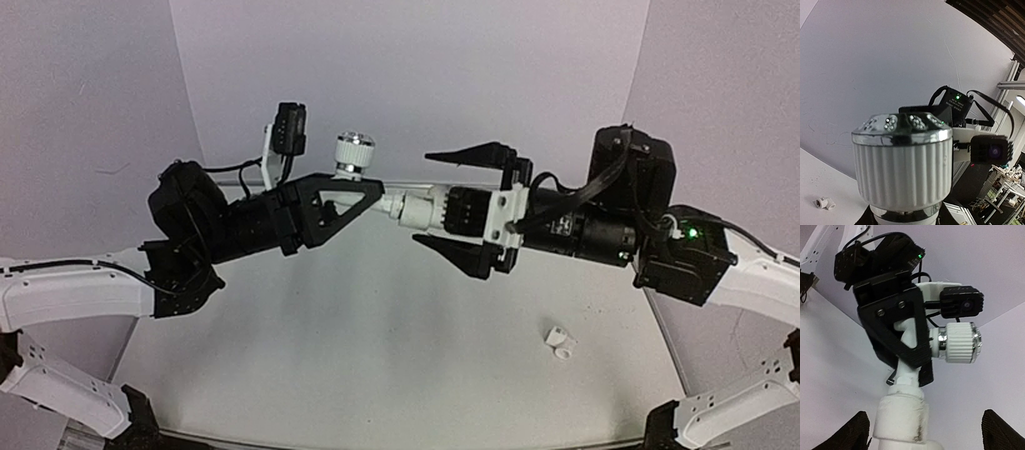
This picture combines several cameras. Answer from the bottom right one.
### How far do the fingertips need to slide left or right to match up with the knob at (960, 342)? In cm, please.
2.6 to the right

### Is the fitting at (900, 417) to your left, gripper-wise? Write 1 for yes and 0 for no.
1

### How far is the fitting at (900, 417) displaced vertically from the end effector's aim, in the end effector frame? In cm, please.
0.6 up

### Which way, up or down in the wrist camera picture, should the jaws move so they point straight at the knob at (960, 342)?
up

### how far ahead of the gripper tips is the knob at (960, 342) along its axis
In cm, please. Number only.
5.3

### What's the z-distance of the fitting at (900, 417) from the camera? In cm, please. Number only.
8.8

